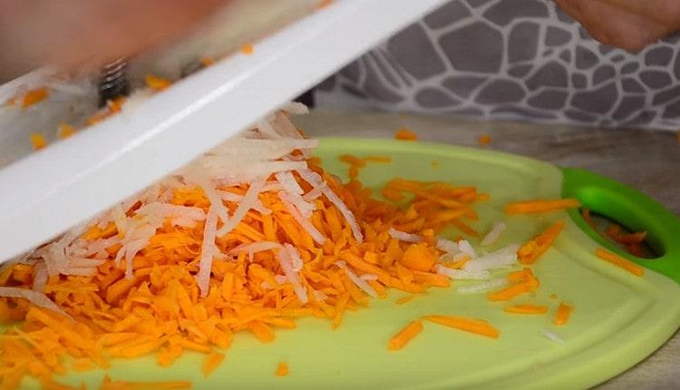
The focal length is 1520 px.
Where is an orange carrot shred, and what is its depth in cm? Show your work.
Location: (466, 325)
Endpoints: (423, 316), (500, 332)
Span in the image = √((500 - 423)² + (332 - 316)²) = 79 px
Physical span ≈ 2.9 cm
Depth = focal length · physical span / span in the image = 1520 · 2.9 / 79 = 55.8 cm
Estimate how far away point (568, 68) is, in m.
0.744
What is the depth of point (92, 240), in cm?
58.0
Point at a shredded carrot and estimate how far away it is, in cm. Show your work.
Location: (540, 206)
Endpoints: (504, 209), (580, 202)
Span in the image = √((580 - 504)² + (209 - 202)²) = 76 px
Physical span ≈ 3.2 cm
Depth = focal length · physical span / span in the image = 1520 · 3.2 / 76 = 64.0 cm
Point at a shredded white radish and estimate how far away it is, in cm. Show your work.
Location: (208, 251)
Endpoints: (201, 296), (213, 206)
Span in the image = √((213 - 201)² + (296 - 206)²) = 91 px
Physical span ≈ 3.4 cm
Depth = focal length · physical span / span in the image = 1520 · 3.4 / 91 = 56.8 cm
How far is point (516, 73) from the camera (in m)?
0.754
